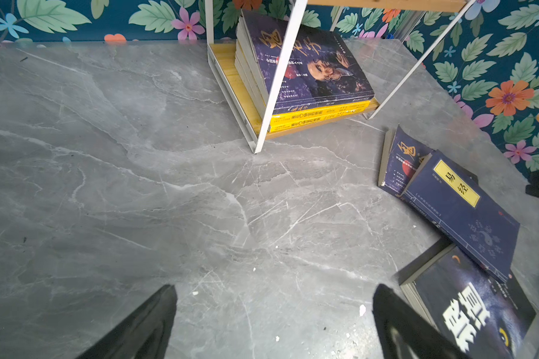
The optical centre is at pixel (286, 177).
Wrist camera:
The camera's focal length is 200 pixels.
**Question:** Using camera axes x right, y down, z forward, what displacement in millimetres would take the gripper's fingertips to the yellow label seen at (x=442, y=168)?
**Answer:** (320, -74, 290)

